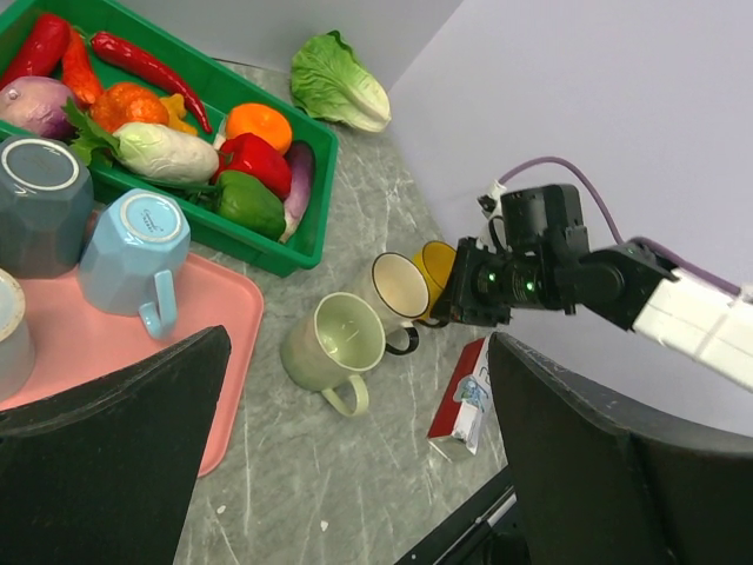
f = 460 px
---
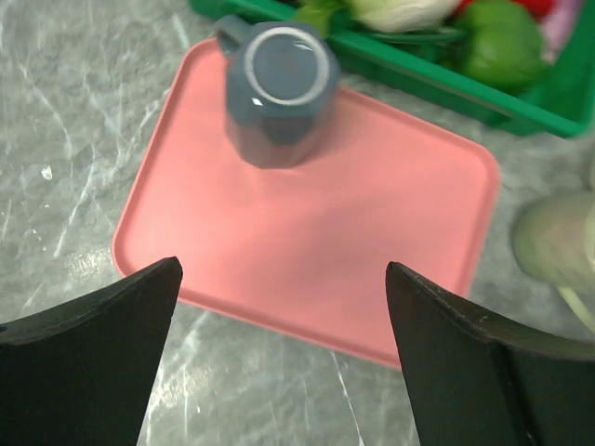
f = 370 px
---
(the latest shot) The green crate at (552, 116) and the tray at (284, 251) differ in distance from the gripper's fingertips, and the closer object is the tray.
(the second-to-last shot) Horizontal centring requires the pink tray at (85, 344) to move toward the right.
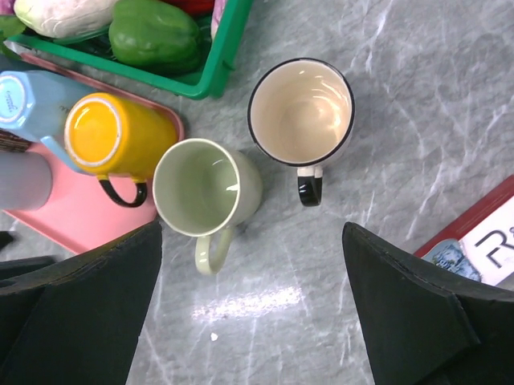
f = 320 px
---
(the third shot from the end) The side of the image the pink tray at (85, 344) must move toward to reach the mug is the right.
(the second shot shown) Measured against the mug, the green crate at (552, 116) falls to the right in the image.
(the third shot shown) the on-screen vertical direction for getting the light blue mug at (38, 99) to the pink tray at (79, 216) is down
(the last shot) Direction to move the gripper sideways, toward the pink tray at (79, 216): left.
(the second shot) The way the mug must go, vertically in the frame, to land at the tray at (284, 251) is down.
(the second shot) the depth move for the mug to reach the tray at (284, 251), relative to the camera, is farther
